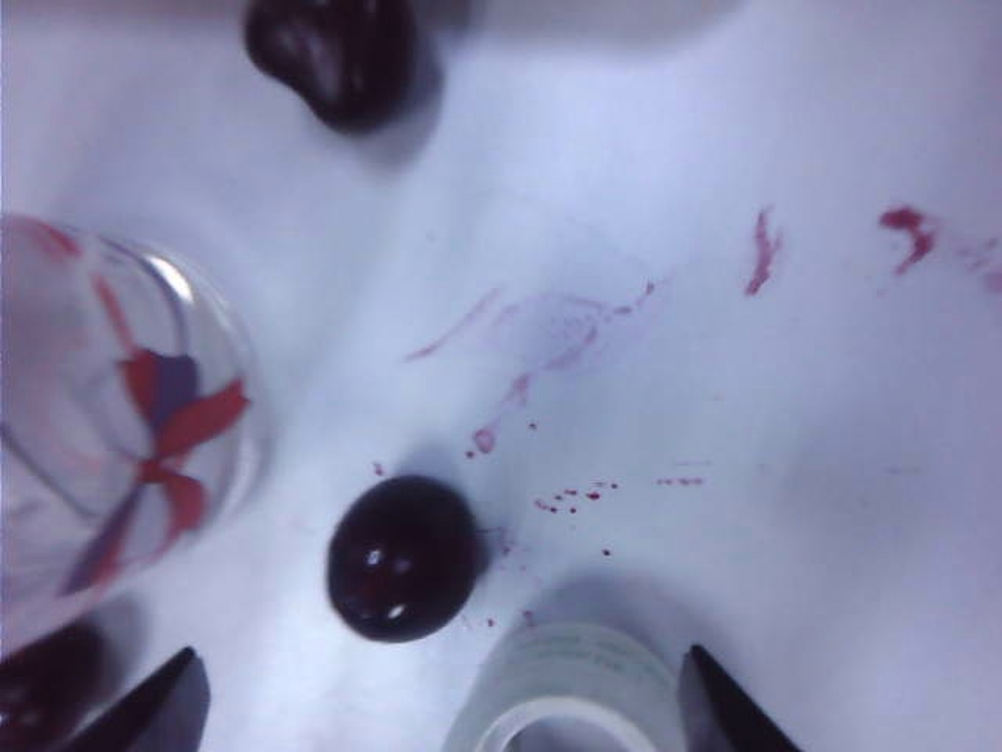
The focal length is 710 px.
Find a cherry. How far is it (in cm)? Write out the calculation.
Position in the image: (404, 552)
Edge pixels: (403, 477), (403, 639)
Size in the image = 639 - 477 = 162 px
True size ≈ 2.9 cm
Distance from the camera = focal length * true size / size in the image = 710 * 2.9 / 162 = 12.7 cm
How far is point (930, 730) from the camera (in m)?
0.129
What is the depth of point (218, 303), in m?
0.146
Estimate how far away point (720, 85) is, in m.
0.129
